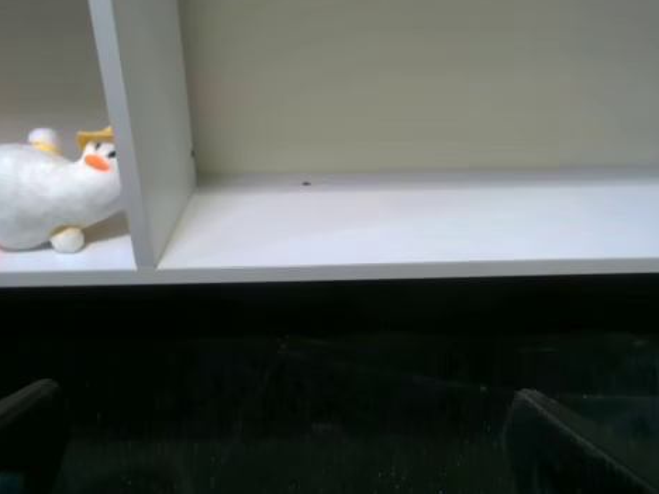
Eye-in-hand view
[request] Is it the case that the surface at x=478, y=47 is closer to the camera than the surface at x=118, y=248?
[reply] nope
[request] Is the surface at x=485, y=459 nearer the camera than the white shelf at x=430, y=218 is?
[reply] yep
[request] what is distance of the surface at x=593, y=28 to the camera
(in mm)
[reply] 449
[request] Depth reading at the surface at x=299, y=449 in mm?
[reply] 283
